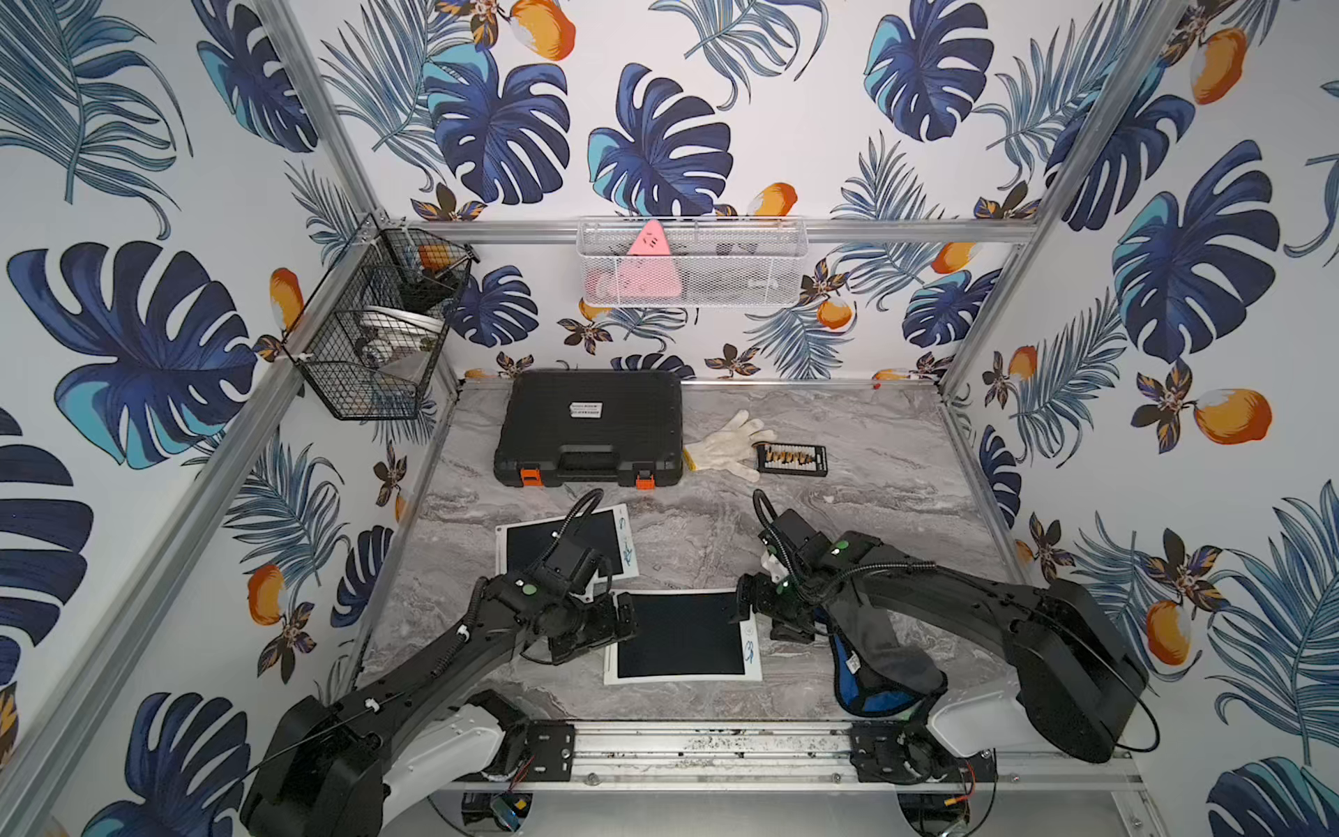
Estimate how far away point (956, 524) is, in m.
1.010
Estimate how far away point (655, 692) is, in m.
0.819
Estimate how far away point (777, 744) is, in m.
0.772
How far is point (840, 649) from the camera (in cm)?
85.0
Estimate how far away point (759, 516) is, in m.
0.709
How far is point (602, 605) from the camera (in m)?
0.749
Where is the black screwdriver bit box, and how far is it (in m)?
(812, 460), 1.081 m
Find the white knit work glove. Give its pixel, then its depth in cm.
(731, 447), 112.1 cm
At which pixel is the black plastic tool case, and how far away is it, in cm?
(581, 427), 108.2 cm
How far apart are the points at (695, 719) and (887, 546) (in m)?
0.413
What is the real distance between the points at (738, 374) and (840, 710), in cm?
75.6
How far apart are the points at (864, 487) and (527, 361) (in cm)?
81.3
